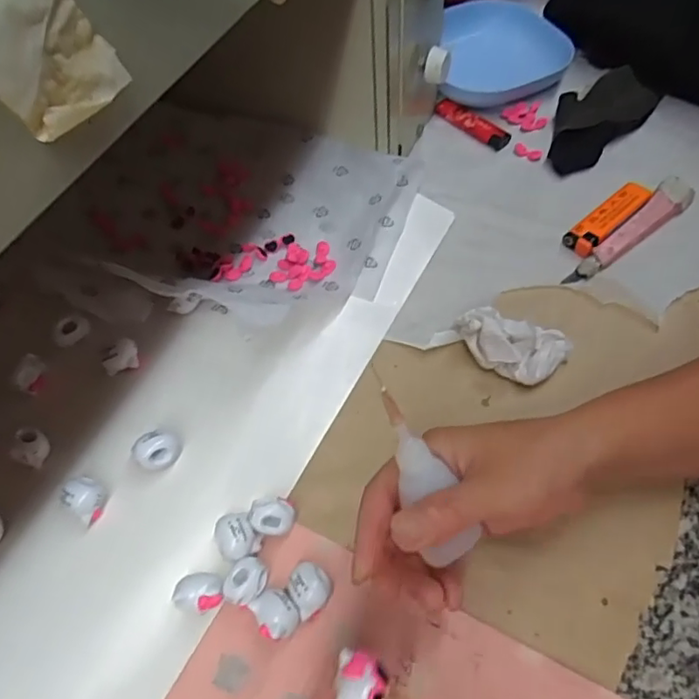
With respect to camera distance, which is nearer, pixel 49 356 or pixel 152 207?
pixel 49 356

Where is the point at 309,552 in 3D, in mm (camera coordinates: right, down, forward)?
(-23, 119, 345)

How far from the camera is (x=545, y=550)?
337mm

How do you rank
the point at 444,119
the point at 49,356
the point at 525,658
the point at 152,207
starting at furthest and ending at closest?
the point at 444,119, the point at 152,207, the point at 49,356, the point at 525,658

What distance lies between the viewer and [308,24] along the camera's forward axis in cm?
47.4

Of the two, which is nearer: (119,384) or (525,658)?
(525,658)

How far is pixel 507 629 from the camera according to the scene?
318 mm

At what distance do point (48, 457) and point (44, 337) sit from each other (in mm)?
87

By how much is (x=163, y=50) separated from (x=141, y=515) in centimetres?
26.0

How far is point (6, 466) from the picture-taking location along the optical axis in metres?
0.37

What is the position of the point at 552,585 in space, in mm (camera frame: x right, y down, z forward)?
(113, 131, 328)

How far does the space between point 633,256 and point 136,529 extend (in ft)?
1.28

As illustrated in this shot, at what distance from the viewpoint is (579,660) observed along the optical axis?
0.31 meters

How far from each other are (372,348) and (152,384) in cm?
14.9

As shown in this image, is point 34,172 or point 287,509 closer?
point 34,172

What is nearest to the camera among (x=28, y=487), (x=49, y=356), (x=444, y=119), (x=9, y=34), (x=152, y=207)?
(x=9, y=34)

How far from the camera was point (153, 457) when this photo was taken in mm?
349

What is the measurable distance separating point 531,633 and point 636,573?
6.9 centimetres

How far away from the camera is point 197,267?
43.3 cm

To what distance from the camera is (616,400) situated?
0.32 metres

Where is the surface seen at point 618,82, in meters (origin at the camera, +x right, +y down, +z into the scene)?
(0.232, -0.230, 0.510)

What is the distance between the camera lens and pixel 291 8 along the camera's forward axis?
457mm

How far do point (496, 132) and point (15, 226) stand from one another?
1.400ft
